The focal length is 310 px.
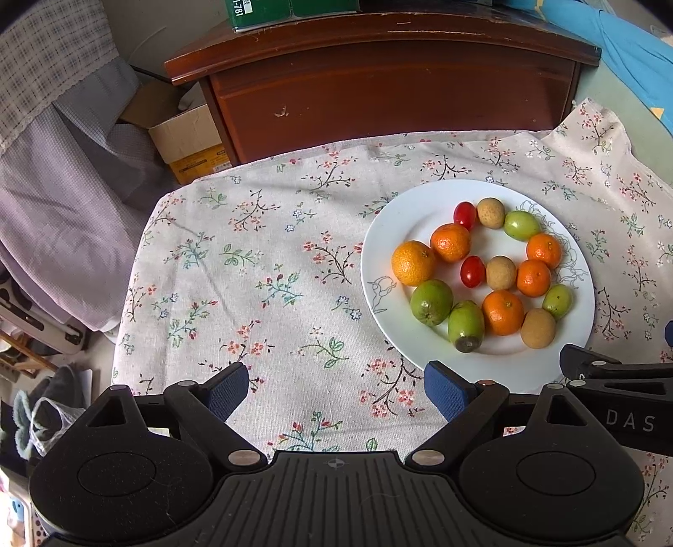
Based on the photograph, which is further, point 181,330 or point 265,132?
point 265,132

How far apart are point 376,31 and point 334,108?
0.10m

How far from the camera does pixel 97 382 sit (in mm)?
586

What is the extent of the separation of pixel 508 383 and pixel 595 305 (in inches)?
4.93

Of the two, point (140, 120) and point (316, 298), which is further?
point (140, 120)

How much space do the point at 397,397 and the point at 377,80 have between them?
0.29 metres

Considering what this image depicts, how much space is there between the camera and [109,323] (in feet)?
1.65

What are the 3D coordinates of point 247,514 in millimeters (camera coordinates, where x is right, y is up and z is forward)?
(-16, -39, 43)

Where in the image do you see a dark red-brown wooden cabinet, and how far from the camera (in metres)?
(378, 88), 0.275 metres

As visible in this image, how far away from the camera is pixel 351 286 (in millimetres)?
248

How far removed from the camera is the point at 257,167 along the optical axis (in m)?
0.33

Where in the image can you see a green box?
[290,10]

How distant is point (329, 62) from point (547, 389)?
30.8 cm

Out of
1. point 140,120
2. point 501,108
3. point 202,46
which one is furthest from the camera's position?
point 140,120

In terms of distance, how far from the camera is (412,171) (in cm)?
30.4

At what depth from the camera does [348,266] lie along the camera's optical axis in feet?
0.85

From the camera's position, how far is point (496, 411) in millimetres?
77

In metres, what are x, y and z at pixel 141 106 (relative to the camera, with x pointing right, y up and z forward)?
(-0.340, 0.318, 0.397)

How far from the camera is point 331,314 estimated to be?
9.29 inches

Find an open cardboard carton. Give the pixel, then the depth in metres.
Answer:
[189, 134], 0.395 metres
